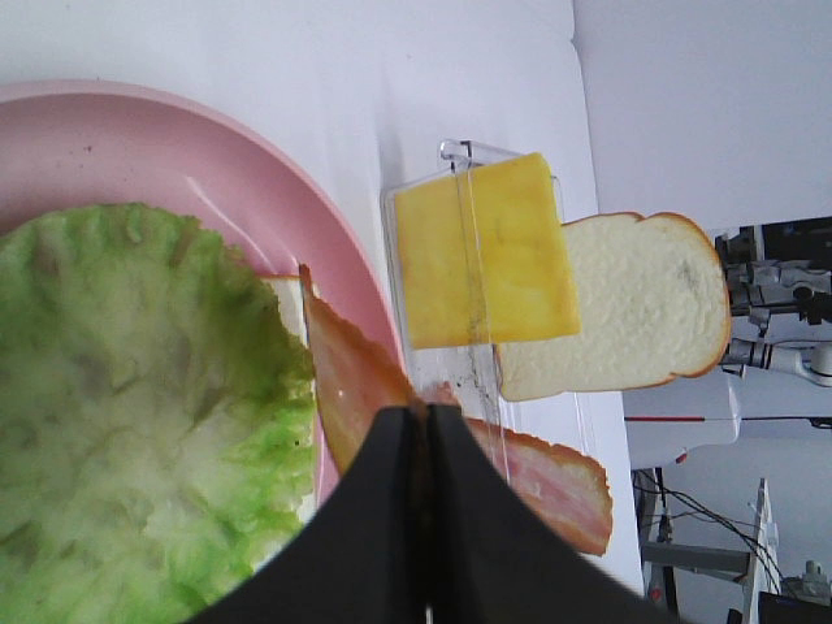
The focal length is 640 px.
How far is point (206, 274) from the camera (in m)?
0.18
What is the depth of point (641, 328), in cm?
36.5
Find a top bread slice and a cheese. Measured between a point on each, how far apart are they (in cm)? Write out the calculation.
Top bread slice: at (648, 276), depth ≈ 36.3 cm
Cheese: at (486, 276), depth ≈ 28.9 cm
Offset in the image plane ≈ 9.9 cm
Depth offset = 36.3 − 28.9 = 7.4 cm
Distance = √(offset in the image plane² + depth offset²) = √(9.9² + 7.4²) = 12.4 cm
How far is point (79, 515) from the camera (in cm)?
14.8
